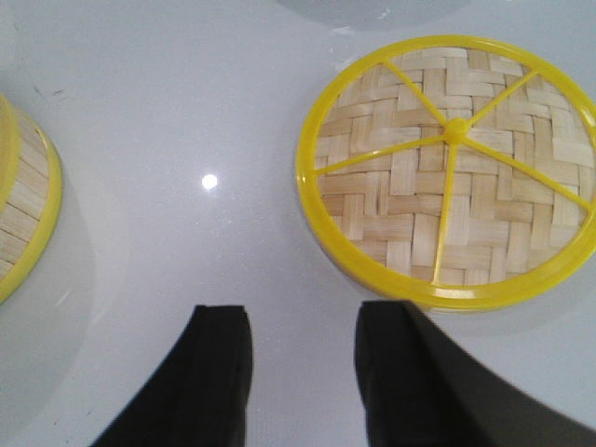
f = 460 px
**Where along the depth axis is the spot at pixel (244, 32), counting from the camera? No need to be exact. Answer in a sentence.**
The spot at pixel (244, 32) has a depth from the camera of 427 mm.

**Work out how far the spot at pixel (46, 418) is from the camera's viewpoint. No need to be exact. Answer in a sentence.**
The camera's distance to the spot at pixel (46, 418) comes out to 308 mm.

**depth from camera for the spot at pixel (15, 54)
No need to be exact. Answer in a sentence.**
The spot at pixel (15, 54) has a depth from the camera of 448 mm.

**Depth of the spot at pixel (90, 328) from the viewer? No need to be exact. Answer in a sentence.**
The spot at pixel (90, 328) appears at a camera distance of 330 mm.

**Has the spot at pixel (169, 100) got more than 950 mm of space between it and the camera? Reply YES or NO.**
NO.

**How far apart, point to point, are the spot at pixel (169, 100) and the spot at pixel (244, 32)? No need to be exact. Answer in a sentence.**
The direct distance between the spot at pixel (169, 100) and the spot at pixel (244, 32) works out to 96 mm.

